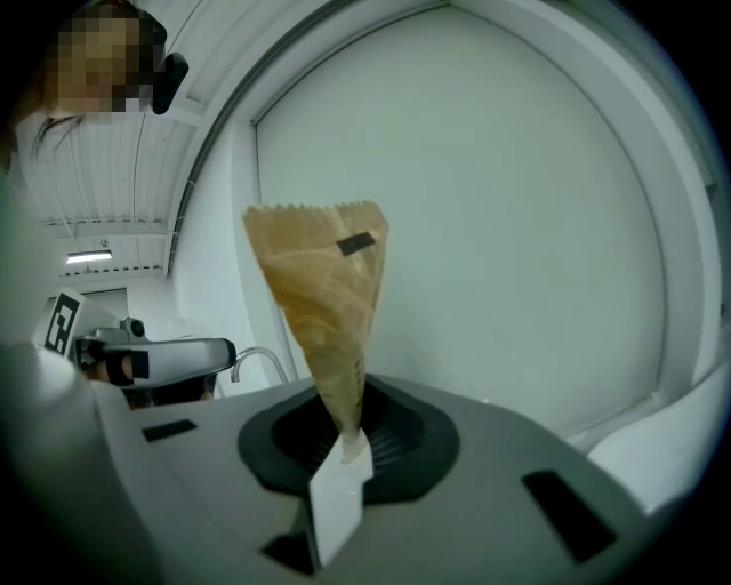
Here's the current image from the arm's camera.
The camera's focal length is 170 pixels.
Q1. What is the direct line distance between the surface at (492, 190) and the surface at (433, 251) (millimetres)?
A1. 231

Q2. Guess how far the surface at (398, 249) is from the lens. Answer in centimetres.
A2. 48.3

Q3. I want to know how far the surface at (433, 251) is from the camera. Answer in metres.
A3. 0.436

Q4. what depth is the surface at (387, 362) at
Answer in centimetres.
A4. 52.8

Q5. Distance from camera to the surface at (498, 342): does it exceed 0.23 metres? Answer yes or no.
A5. yes

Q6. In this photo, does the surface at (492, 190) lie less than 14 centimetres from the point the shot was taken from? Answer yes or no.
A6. no

